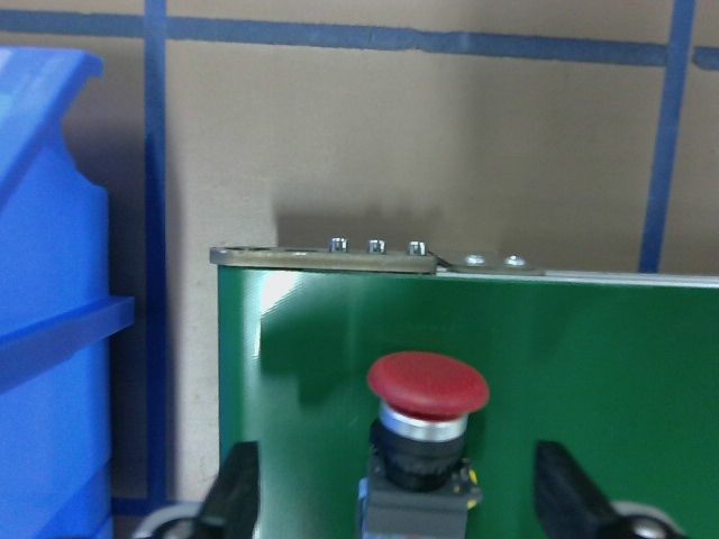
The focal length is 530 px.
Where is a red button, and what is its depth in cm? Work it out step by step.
Position in the image: (430, 386)
Edge pixels: (367, 377), (489, 394)
Span in the image = √((489 − 367)² + (394 − 377)²) = 123 px
True span ≈ 4.6 cm
Depth = focal length × true span / span in the image = 530 × 4.6 / 123 = 19.8 cm
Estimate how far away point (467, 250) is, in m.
0.26
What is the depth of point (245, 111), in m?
0.25
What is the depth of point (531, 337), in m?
0.21
